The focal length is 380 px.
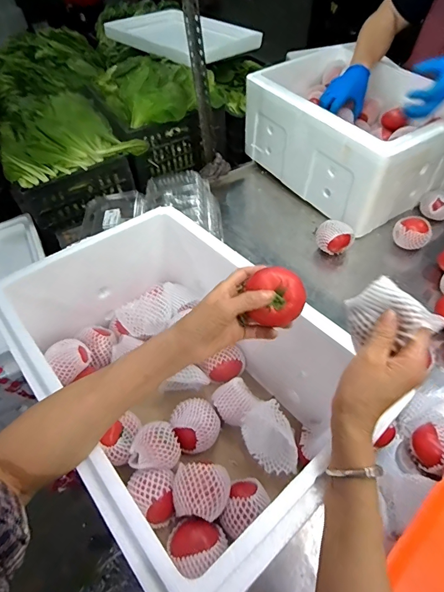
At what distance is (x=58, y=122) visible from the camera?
1.019 metres

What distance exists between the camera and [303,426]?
2.001 ft

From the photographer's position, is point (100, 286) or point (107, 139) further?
point (107, 139)

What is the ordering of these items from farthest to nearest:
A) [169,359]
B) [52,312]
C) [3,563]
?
1. [52,312]
2. [169,359]
3. [3,563]

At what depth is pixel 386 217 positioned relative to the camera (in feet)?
3.223

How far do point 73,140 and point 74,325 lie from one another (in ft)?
1.936

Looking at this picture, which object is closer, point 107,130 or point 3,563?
point 3,563

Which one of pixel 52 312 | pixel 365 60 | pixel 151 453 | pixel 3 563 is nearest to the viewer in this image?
pixel 3 563

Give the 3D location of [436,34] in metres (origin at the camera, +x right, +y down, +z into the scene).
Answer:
(0.521, -0.640, 0.934)

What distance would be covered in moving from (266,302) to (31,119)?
975 mm

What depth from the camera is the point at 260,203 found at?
111.3cm

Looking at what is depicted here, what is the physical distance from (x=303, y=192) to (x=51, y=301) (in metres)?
0.741

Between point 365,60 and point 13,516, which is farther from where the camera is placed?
point 365,60

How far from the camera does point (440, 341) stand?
2.564 feet

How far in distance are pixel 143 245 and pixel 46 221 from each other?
50.1 cm

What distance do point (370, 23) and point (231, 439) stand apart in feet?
3.614

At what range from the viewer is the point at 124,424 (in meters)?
0.569

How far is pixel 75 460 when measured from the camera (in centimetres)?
36.7

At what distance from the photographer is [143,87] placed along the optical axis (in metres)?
1.053

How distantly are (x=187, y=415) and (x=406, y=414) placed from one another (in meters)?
0.368

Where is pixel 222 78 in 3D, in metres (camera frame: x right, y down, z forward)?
(0.002, -0.763, 1.291)

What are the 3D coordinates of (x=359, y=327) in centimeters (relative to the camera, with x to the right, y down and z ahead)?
(14.4, 3.2, 41.2)

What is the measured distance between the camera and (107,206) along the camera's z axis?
966 millimetres
